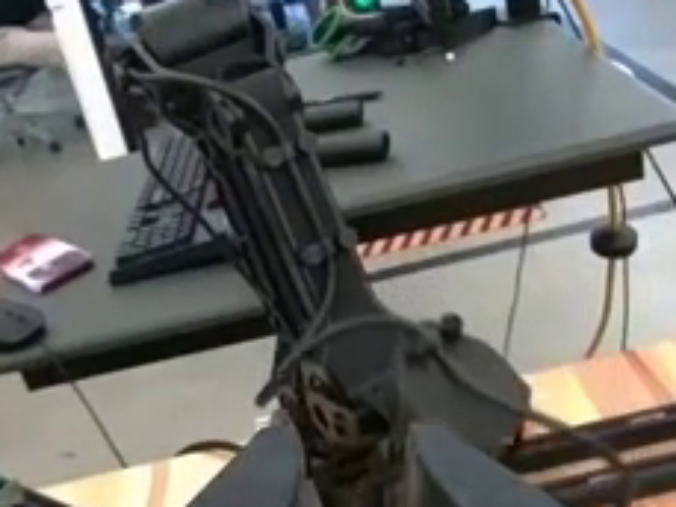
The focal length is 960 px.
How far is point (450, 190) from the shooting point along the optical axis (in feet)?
3.017

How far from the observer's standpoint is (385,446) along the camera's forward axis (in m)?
0.538

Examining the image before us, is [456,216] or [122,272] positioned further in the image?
[122,272]

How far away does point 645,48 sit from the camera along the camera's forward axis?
407.8 cm

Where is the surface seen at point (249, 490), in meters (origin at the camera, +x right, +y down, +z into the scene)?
(-0.008, 0.022, 0.086)

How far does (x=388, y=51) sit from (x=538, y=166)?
0.454m

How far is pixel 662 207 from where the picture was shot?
9.334 ft

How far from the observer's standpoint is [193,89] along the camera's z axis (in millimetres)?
559

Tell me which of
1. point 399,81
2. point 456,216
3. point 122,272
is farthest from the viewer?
point 399,81

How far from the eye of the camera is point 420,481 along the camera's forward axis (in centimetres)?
10.1

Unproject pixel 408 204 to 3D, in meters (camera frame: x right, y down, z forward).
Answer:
(0.065, -0.045, 0.919)

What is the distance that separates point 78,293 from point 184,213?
0.158m

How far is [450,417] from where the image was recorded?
48.0 centimetres

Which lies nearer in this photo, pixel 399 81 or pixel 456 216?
pixel 456 216

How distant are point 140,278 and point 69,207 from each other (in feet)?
1.036

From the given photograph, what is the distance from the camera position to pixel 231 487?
87 millimetres

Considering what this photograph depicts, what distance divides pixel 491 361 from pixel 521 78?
67.5cm

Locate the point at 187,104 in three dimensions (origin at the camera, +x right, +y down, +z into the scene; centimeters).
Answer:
(-9.1, -8.9, 57.1)

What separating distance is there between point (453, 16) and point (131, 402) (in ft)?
4.877

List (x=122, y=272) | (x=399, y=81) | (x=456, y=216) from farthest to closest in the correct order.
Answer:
1. (x=399, y=81)
2. (x=122, y=272)
3. (x=456, y=216)

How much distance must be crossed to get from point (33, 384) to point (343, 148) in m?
0.416

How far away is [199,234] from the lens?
1057 millimetres
